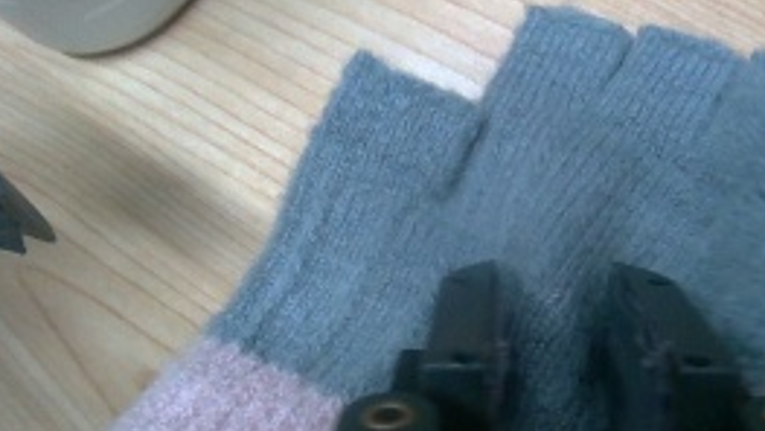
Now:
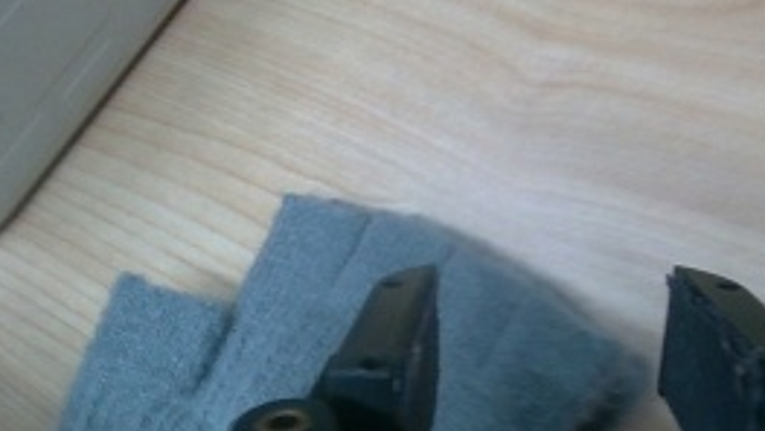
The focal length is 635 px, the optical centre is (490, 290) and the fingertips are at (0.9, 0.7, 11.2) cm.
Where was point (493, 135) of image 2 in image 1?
out of view
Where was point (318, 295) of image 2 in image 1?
[584, 104]
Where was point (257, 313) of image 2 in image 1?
[512, 117]
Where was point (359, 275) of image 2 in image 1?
[630, 89]
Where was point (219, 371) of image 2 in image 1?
[472, 179]
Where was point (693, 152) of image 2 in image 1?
out of view
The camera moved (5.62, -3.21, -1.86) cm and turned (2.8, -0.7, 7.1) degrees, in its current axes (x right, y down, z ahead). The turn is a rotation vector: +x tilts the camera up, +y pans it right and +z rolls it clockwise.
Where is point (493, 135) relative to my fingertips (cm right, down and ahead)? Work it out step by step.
In image 1: out of view, so can't triangulate
Depth ≈ 17.3 cm
Right of the camera = (x − centre x) × depth / focal length = (493 − 490) × 17.3 / 635 = 0.1 cm
Down from the camera = (y − centre y) × depth / focal length = (135 − 290) × 17.3 / 635 = -4.2 cm
From the fingertips = (right, down, depth) − fingertips = (0.1, -4.2, 17.3) − (0.9, 0.7, 11.2) = (-0.8, -4.9, 6.1) cm
Would the fingertips close on that exact spot? no
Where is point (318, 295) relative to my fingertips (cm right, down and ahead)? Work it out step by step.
In image 1: (584, 104)
Lens distortion: small
Corrected for the turn = (584, 104) rotated by (-2.8, 0.7, -7.1) degrees = (569, 126)
Disparity in x = 569 − 318 = 251 px
Pixels from centre = 569 − 490 = 79 px
Depth = (focal length × move right − pixels from centre × move ahead) / disparity = (635 × 5.62 − 79 × (-1.86)) / 251 = (3568.7 − (-146.94)) / 251 = 3715.64 / 251 = 14.8 cm
Right of the camera = (x − centre x) × depth / focal length = (318 − 490) × 14.8 / 635 = -4.0 cm
Down from the camera = (y − centre y) × depth / focal length = (295 − 290) × 14.8 / 635 = 0.1 cm
From the fingertips = (right, down, depth) − fingertips = (-4.0, 0.1, 14.8) − (0.9, 0.7, 11.2) = (-4.9, -0.6, 3.6) cm
Would the fingertips close on that exact spot? no
